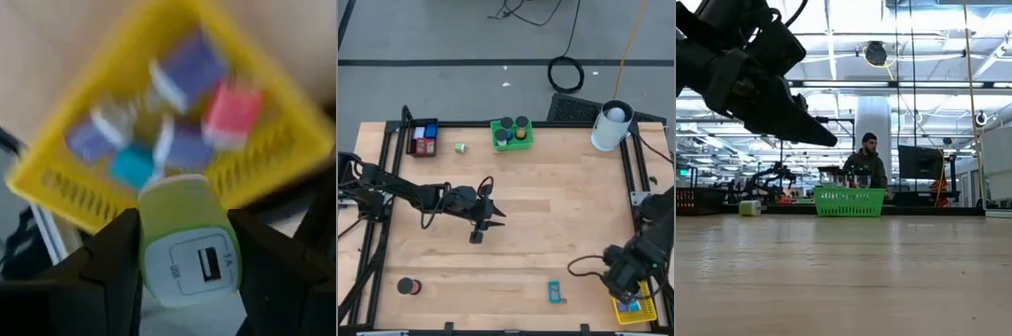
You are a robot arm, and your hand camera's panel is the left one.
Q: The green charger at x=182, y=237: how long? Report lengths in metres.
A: 0.041 m
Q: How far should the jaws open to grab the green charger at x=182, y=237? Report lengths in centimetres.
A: 2.6 cm
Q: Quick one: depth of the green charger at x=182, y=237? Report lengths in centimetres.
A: 7.9 cm
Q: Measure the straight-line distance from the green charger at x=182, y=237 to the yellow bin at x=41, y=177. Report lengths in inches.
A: 5.4 in
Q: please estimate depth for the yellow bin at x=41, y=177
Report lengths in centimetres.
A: 19.0 cm
